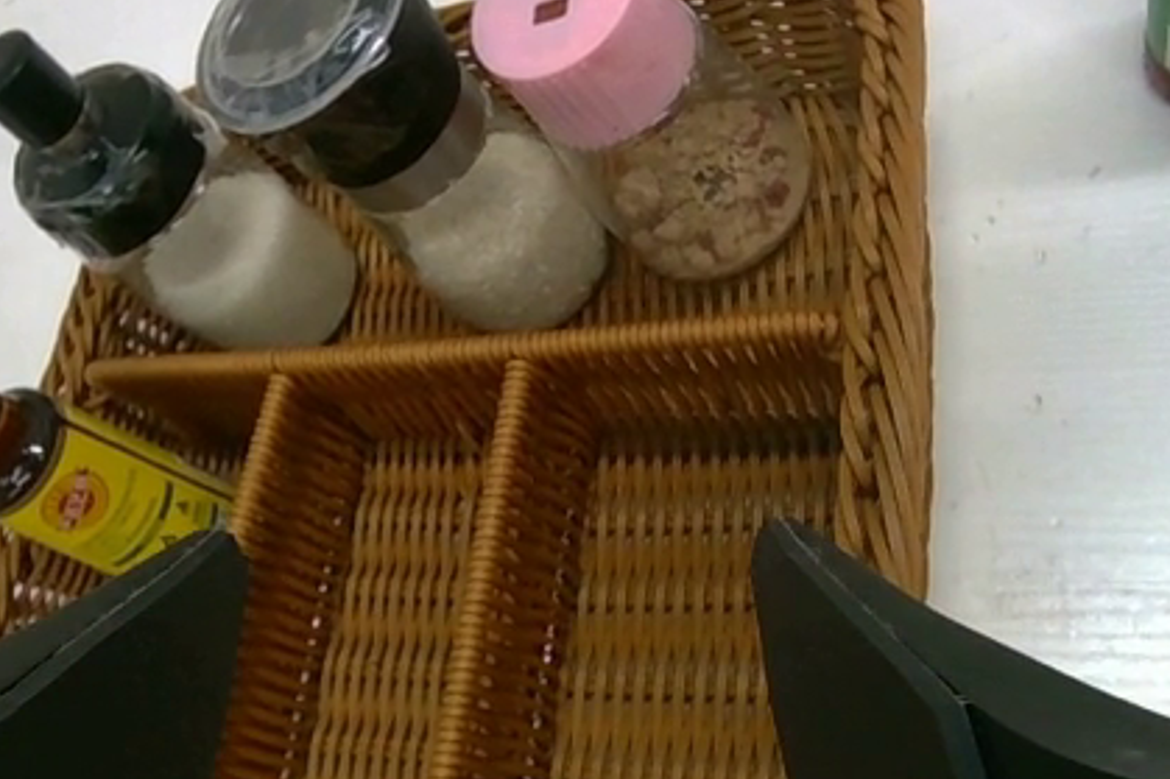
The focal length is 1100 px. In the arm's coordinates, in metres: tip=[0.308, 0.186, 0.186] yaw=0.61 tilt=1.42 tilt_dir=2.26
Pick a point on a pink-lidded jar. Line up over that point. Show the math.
Pink-lidded jar: at (691, 157)
Going straight down, the gripper lands at: (806, 769)
Error right in the image ≈ 0.007 m, ignoring height (the point only appears left of the landing spot because of the viewpoint)
Error up in the image ≈ 0.143 m
Image right, in the arm's axes = (cos(yaw), sin(yaw)) = (cos(0.61), sin(0.61)) = (0.820, 0.573)
Image up, in the arm's axes = (-sin(yaw), cos(yaw)) = (-0.573, 0.820)
Move = error right × image right + error up × image up = 0.007 × (0.820, 0.573) + 0.143 × (-0.573, 0.820) = (-0.076, 0.121) m
Target = tip + move = (0.308, 0.186) + (-0.076, 0.121) = (0.232, 0.307) m
Length of the move = √((-0.076)² + 0.121²) = 0.143 m
Already lined up (within 0.02 m)? 0.143 ≥ 0.02, so no
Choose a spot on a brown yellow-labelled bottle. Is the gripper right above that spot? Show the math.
Brown yellow-labelled bottle: at (90, 492)
Going straight down, the gripper lands at: (806, 769)
Error right in the image ≈ -0.165 m
Error up in the image ≈ 0.074 m
Image right, in the arm's axes = (cos(yaw), sin(yaw)) = (cos(0.61), sin(0.61)) = (0.820, 0.573)
Image up, in the arm's axes = (-sin(yaw), cos(yaw)) = (-0.573, 0.820)
Move = error right × image right + error up × image up = -0.165 × (0.820, 0.573) + 0.074 × (-0.573, 0.820) = (-0.178, -0.034) m
Target = tip + move = (0.308, 0.186) + (-0.178, -0.034) = (0.130, 0.152) m
Length of the move = √((-0.178)² + (-0.034)²) = 0.181 m
Lined up (within 0.02 m)? 0.181 ≥ 0.02, so no
